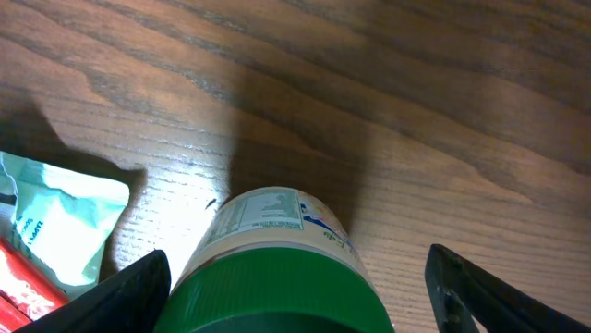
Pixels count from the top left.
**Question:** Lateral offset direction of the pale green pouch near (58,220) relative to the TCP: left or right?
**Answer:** Left.

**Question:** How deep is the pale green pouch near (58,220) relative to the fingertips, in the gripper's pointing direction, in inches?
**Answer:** 1.0 in.

